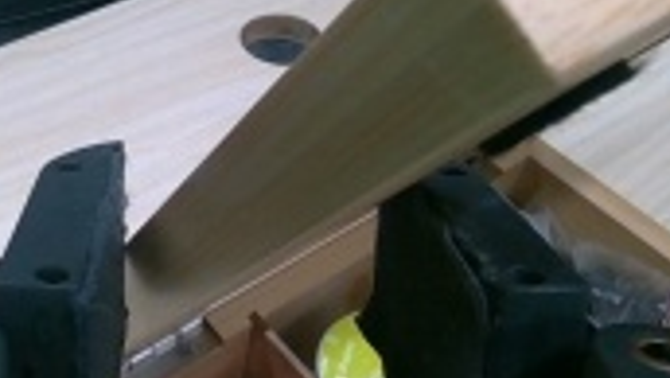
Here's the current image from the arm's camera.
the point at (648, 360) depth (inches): 3
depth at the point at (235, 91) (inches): 18
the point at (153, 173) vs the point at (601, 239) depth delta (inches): 3
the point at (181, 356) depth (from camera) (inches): 10
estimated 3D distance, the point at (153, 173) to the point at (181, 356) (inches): 7
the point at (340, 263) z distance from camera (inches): 12
